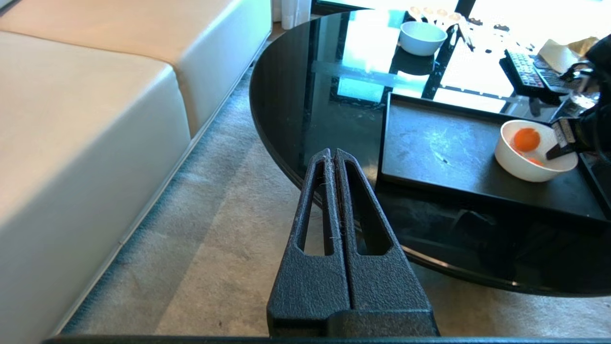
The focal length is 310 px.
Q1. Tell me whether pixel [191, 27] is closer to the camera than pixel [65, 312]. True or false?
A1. false

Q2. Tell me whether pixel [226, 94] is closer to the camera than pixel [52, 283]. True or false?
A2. false

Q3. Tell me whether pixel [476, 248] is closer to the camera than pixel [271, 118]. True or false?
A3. true

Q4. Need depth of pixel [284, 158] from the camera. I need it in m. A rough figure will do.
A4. 0.52

